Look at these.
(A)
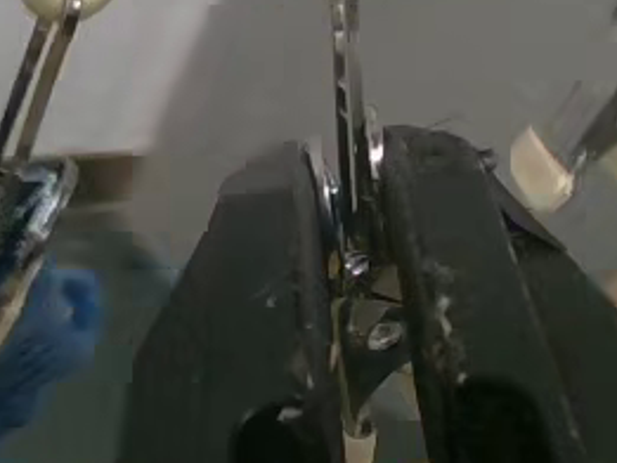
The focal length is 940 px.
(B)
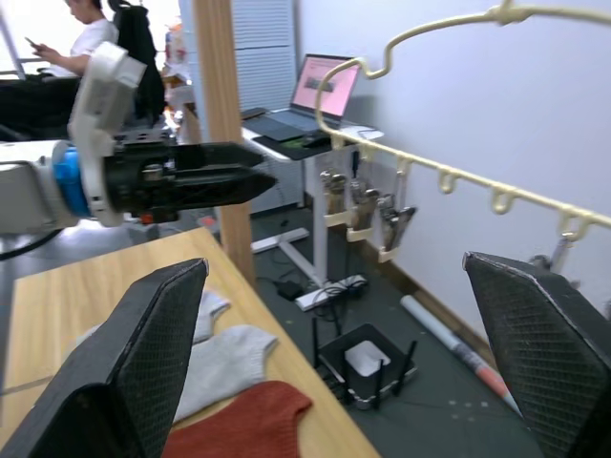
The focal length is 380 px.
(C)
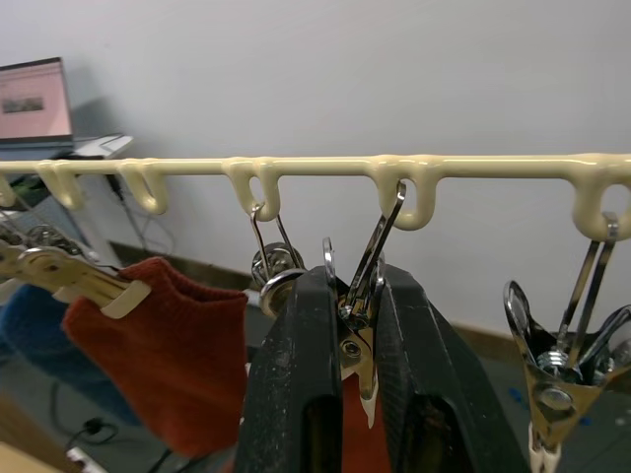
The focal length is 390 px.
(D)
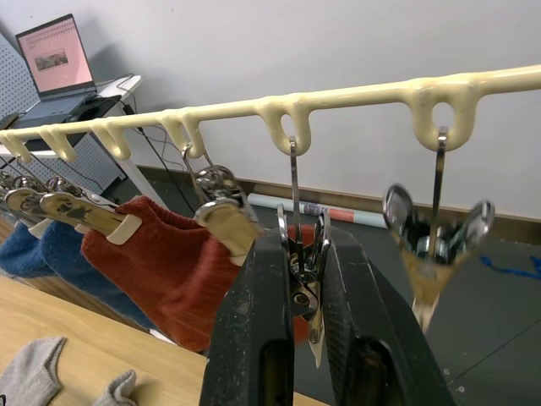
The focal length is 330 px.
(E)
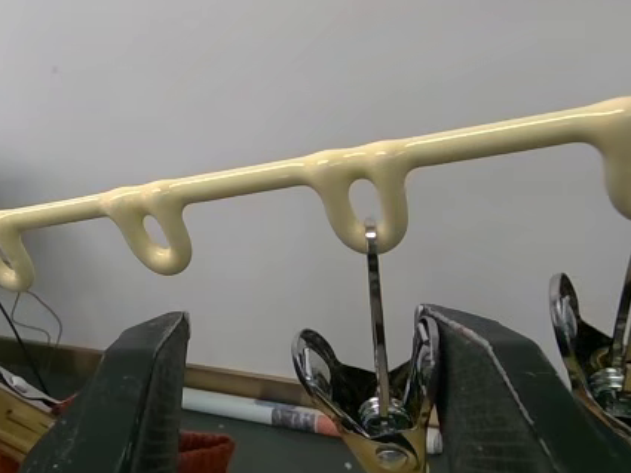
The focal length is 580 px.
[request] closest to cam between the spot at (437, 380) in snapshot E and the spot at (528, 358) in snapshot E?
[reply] The spot at (528, 358) in snapshot E.
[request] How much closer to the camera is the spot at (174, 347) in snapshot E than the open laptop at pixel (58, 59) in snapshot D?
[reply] 1091 mm.
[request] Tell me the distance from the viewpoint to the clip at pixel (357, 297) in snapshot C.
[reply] Approximately 92 mm.
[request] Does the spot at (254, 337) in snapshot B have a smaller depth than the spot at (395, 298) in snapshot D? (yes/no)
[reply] No.
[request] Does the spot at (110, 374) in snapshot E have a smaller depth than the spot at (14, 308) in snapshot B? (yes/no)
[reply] Yes.
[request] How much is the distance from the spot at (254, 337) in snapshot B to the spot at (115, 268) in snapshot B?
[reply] Approximately 291 mm.
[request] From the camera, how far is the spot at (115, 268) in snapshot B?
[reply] Approximately 593 mm.
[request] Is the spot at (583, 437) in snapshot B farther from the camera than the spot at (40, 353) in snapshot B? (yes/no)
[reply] No.
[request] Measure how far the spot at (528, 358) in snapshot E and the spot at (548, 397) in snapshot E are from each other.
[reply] Approximately 8 mm.
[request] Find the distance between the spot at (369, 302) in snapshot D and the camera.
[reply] Approximately 65 mm.
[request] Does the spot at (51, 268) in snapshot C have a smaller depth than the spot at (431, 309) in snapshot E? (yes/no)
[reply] No.
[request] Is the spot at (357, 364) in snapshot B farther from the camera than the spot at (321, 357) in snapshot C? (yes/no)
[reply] Yes.
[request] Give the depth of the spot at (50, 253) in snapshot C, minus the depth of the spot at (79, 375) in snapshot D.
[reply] -191 mm.
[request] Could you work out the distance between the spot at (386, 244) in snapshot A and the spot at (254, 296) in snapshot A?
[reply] Approximately 19 mm.
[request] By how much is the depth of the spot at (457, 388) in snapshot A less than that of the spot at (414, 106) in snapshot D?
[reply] 39 mm.
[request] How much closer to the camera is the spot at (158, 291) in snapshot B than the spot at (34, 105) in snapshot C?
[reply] 973 mm.
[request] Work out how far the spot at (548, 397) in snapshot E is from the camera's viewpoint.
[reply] Approximately 71 mm.
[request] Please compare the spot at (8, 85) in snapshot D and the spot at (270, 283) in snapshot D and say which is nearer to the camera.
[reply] The spot at (270, 283) in snapshot D.
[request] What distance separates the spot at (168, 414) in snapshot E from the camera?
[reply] Approximately 79 mm.
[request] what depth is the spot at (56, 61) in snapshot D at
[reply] Approximately 1185 mm.
